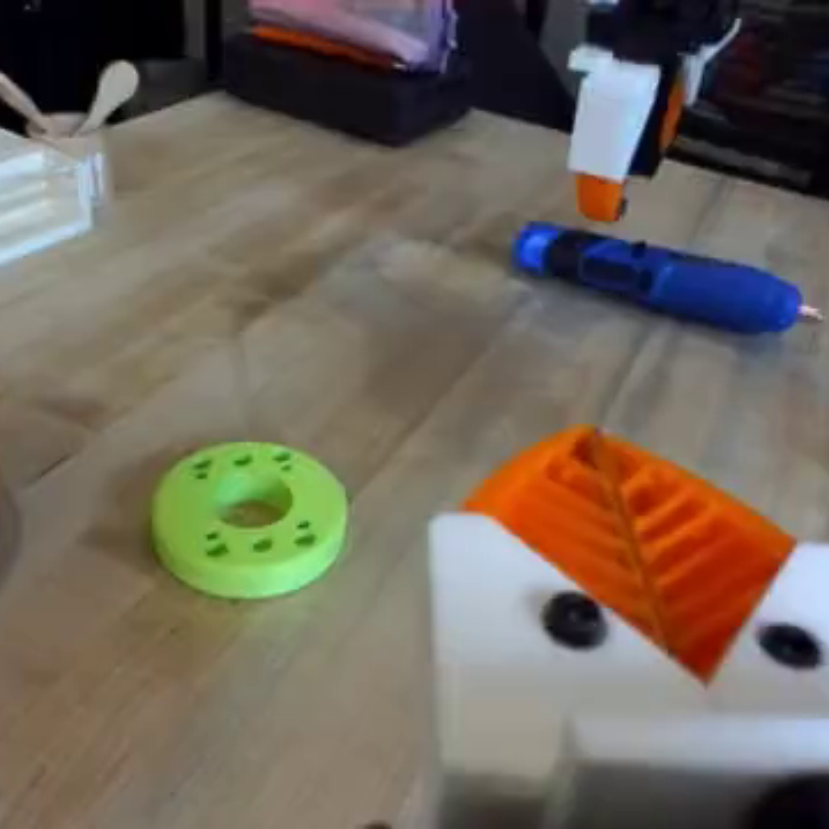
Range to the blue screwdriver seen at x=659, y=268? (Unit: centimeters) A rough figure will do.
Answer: 60 cm
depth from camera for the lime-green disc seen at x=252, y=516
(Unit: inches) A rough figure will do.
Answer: 16 in
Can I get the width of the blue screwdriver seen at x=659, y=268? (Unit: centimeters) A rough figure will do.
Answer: 5 cm
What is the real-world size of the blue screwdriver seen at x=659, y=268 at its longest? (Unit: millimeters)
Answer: 212 mm
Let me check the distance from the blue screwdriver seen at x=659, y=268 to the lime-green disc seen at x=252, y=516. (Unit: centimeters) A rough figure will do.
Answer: 37 cm
